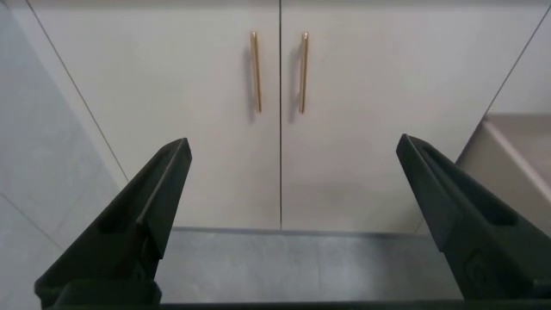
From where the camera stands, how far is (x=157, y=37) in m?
0.461

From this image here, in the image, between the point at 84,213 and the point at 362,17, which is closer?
the point at 362,17

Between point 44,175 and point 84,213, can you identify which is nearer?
point 44,175

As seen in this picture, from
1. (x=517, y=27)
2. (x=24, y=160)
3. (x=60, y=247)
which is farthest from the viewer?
(x=60, y=247)

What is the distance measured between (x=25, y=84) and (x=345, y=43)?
1.806 ft

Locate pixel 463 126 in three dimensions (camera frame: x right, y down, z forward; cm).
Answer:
(38.5, -6.8, 55.2)

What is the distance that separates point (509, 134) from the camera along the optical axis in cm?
54.5

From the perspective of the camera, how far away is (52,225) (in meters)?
0.542

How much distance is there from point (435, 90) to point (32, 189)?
0.750 meters

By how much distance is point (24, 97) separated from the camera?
0.480 m

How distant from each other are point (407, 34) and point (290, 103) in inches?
8.88

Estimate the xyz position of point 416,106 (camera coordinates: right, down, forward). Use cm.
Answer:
(27.5, -10.2, 52.6)

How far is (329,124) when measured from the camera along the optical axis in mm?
567

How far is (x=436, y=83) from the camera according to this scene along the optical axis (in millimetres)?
491

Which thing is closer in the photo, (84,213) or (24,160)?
(24,160)

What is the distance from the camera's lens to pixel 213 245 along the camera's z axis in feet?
3.021

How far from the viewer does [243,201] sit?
758 millimetres

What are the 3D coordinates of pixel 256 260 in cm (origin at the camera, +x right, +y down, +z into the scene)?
(-5.1, 31.9, 88.7)

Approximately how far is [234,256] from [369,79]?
26.51 inches

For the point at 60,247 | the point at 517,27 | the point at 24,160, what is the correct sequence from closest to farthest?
1. the point at 517,27
2. the point at 24,160
3. the point at 60,247

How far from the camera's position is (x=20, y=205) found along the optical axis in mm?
476

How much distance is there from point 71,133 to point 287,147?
0.454 metres

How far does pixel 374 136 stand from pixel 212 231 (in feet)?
2.080
